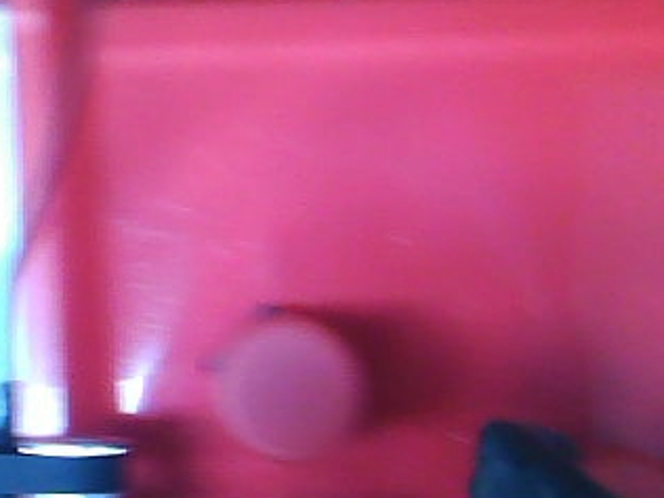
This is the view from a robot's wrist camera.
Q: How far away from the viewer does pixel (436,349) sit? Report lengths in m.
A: 0.338 metres
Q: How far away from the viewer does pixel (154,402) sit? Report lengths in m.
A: 0.328 metres
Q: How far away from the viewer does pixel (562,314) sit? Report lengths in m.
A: 0.343 metres
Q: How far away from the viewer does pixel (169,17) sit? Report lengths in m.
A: 0.340 metres
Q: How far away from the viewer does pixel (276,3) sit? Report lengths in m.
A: 0.343 metres
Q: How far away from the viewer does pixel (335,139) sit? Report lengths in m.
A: 0.341 metres
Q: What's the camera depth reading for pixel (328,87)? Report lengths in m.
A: 0.343 metres
